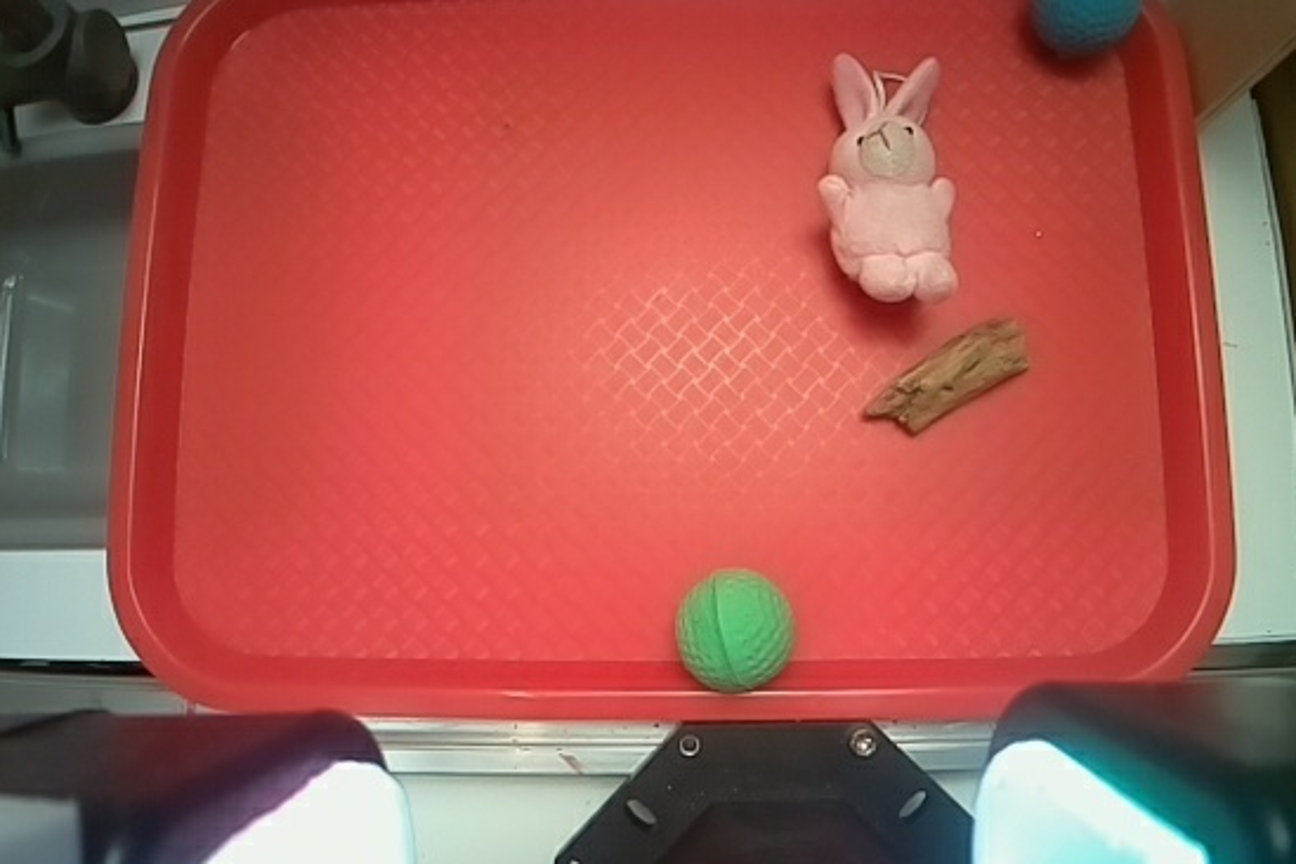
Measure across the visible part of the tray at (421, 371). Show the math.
True size ≈ 41.5 cm
Edges: (123, 325), (1214, 325)
Size in pixels = 1214 − 123 = 1091 px
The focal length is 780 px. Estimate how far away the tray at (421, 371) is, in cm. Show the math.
Distance = focal length × true size ÷ size in pixels = 780 × 41.5 ÷ 1091 = 29.7 cm
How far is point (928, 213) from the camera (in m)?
0.26
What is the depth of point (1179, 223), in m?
0.28
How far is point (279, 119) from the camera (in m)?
0.31
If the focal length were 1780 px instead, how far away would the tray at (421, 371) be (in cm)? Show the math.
Distance = focal length × true size ÷ size in pixels = 1780 × 41.5 ÷ 1091 = 67.7 cm
